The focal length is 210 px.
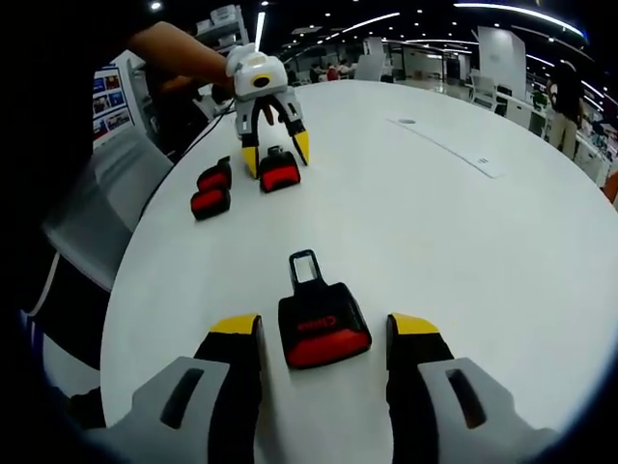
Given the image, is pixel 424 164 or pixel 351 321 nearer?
pixel 351 321

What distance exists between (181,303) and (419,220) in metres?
0.25

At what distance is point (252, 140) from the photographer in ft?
0.88

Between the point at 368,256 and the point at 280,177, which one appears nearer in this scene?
the point at 368,256

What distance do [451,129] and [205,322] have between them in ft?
1.85

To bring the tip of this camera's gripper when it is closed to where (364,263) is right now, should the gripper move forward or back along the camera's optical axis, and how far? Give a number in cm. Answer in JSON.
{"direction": "forward", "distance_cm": 3.7}

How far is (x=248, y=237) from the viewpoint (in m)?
0.20

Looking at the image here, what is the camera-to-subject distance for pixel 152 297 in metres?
0.16

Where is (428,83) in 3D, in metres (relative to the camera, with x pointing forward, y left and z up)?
(3.855, -3.030, 3.858)

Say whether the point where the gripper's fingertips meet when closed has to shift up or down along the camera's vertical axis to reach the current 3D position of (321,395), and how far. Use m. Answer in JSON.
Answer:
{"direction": "down", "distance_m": 0.043}

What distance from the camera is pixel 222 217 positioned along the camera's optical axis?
0.784 feet

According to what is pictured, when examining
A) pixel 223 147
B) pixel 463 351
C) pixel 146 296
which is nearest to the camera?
pixel 463 351

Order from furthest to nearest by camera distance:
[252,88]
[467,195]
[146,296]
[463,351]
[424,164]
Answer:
[424,164], [252,88], [467,195], [146,296], [463,351]

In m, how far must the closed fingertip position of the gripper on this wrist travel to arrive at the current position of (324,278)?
0.04

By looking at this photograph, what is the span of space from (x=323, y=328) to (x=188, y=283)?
15.0 cm

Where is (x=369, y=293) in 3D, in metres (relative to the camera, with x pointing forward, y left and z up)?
(0.142, -0.040, -0.049)

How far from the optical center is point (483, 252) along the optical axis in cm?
14.2

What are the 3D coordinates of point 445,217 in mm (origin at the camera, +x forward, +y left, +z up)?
(181, -135, 10)

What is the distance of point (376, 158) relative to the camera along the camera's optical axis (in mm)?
286

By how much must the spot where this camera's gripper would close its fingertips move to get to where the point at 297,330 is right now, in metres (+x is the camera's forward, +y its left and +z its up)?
(-0.026, 0.014, 0.006)

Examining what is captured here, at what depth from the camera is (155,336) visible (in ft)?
0.42

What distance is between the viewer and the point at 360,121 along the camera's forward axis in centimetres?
43.0

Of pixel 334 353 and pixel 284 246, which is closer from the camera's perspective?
pixel 334 353

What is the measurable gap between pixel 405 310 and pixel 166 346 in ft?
0.66

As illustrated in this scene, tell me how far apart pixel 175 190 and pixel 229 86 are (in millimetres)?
227

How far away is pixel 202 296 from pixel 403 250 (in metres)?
0.18

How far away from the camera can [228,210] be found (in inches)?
9.66
